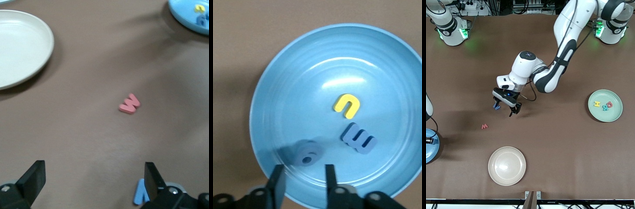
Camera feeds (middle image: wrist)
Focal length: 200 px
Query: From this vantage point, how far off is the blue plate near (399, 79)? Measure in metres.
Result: 0.220 m
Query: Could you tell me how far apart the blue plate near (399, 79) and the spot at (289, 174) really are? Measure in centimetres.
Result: 15.9 cm
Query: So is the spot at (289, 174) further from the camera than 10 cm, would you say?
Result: yes
